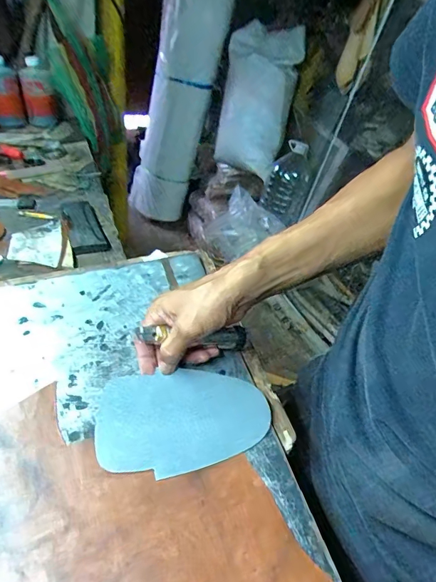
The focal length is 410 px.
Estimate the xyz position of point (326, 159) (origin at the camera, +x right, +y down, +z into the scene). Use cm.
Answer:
(43.7, -52.9, 163.4)

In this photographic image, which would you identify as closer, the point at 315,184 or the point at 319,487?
the point at 319,487

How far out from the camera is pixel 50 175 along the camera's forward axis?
0.847m

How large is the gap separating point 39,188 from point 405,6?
128.2cm

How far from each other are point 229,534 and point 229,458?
2.53 inches

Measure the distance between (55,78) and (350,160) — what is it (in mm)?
1181

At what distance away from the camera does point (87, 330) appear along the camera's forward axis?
0.477m

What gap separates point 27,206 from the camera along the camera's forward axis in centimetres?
71.3

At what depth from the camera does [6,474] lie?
1.144 feet

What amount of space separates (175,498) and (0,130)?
95.4 cm

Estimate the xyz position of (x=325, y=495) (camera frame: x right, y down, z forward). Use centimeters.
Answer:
(11.4, 21.8, 43.3)

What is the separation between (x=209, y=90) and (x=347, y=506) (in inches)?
89.30

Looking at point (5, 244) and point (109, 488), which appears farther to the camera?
point (5, 244)

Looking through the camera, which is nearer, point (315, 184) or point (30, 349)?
point (30, 349)

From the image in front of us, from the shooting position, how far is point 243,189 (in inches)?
76.10

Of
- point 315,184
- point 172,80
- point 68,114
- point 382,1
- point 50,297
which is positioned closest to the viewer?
point 50,297

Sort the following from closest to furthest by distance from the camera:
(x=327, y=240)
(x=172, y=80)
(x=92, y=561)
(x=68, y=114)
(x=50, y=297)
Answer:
(x=92, y=561) < (x=327, y=240) < (x=50, y=297) < (x=68, y=114) < (x=172, y=80)

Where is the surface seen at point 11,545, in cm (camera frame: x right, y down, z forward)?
(-15.9, 19.6, 31.2)

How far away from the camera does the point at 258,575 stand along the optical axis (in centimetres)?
30.9

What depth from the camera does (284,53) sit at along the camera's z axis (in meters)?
1.861

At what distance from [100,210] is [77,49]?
2.566 feet

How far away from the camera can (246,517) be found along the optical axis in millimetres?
338

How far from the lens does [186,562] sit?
1.028ft
